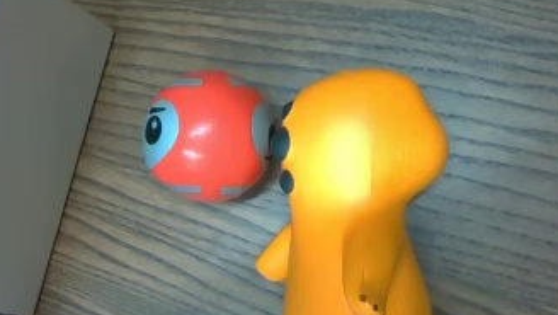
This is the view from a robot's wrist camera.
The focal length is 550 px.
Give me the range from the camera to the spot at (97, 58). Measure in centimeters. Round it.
Maybe 29 cm.
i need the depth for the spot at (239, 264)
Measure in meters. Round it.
Roughly 0.27 m.
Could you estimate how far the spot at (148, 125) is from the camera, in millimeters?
Depth: 237 mm.
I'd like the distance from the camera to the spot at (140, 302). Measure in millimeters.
It's roughly 279 mm from the lens.
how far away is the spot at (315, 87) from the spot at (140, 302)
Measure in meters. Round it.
That's roughly 0.14 m.
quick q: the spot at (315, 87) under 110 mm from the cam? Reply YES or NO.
NO.
